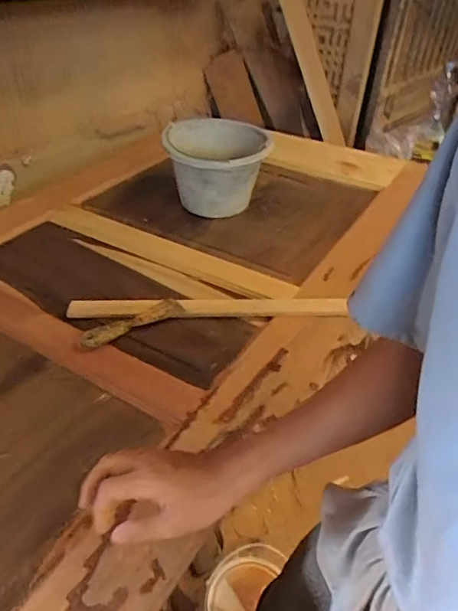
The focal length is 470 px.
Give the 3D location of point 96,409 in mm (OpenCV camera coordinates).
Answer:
(-186, 146, 664)

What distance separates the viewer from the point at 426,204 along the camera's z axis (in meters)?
0.344

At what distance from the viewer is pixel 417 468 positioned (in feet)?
1.132

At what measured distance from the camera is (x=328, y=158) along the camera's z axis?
1403 millimetres

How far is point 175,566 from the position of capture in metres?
0.493

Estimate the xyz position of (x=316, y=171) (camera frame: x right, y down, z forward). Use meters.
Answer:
(0.257, -0.391, 1.378)

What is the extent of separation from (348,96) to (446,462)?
2012 millimetres

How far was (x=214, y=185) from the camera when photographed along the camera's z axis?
1.025 m

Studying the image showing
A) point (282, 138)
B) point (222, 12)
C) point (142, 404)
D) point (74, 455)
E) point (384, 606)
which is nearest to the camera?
point (384, 606)

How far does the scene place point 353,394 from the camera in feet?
1.431

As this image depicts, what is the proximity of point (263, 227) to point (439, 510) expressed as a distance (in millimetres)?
856

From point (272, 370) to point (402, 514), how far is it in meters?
0.374

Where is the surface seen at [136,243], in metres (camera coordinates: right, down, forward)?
(-0.200, -0.135, 1.018)

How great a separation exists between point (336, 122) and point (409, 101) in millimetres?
651

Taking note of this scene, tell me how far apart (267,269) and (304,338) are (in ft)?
0.742

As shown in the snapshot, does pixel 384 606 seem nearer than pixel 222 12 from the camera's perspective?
Yes

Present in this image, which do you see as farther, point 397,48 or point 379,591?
point 397,48

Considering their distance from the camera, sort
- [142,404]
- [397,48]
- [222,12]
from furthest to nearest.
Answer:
[397,48] → [222,12] → [142,404]

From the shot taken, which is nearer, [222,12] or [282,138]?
[282,138]

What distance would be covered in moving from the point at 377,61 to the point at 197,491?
82.43 inches

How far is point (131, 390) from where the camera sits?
27.13 inches

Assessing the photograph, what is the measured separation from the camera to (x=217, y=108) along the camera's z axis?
2.259 metres

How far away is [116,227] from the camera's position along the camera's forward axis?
105.2cm
